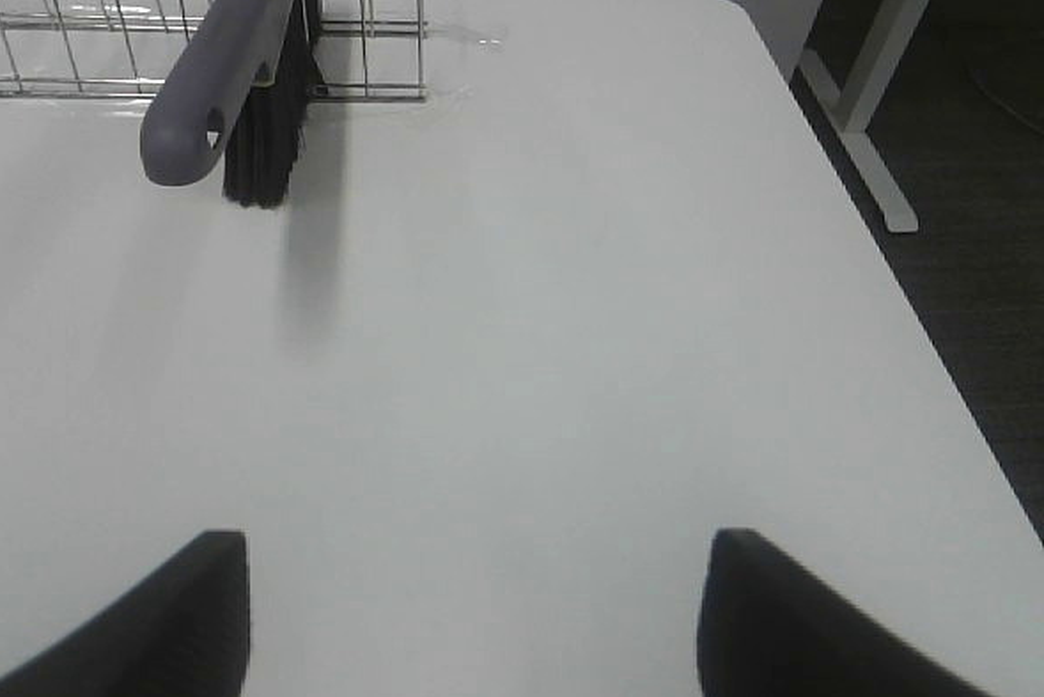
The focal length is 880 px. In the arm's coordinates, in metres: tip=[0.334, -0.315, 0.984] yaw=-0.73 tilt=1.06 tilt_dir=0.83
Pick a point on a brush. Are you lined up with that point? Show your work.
Brush: at (220, 77)
Where the gripper would land, going straight down: below the image
Error right in the image: about -0.090 m
Error up in the image: about 0.242 m
Image right, in the arm's axes = (cos(yaw), sin(yaw)) = (cos(-0.73), sin(-0.73)) = (0.745, -0.667)
Image up, in the arm's axes = (-sin(yaw), cos(yaw)) = (0.667, 0.745)
Move = error right * image right + error up * image up = -0.090 * (0.745, -0.667) + 0.242 * (0.667, 0.745) = (0.094, 0.240) m
Target = tip + move = (0.334, -0.315) + (0.094, 0.240) = (0.428, -0.075) m
Length of the move = sqrt(0.094^2 + 0.240^2) = 0.258 m
Lined up (within 0.02 m)? 0.258 >= 0.02, so no
